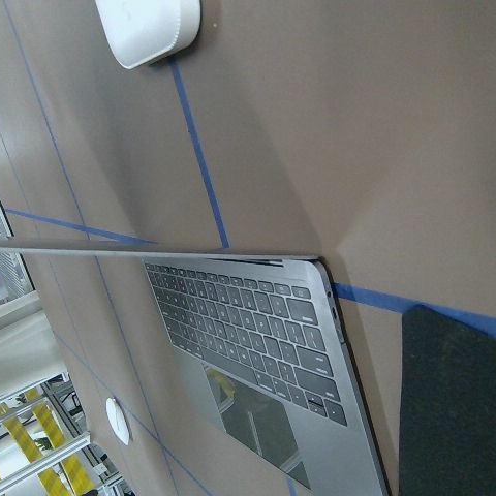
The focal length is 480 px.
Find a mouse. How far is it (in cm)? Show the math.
Pixel: (114, 410)
Edge pixels: (109, 398), (125, 445)
Apparent size = sqrt((125 - 109)**2 + (445 - 398)**2) = 50 px
True size ~ 11.0 cm
Depth = focal length * true size / apparent size = 480 * 11.0 / 50 = 105.6 cm
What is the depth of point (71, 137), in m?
0.612
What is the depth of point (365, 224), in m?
0.254
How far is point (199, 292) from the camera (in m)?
0.439
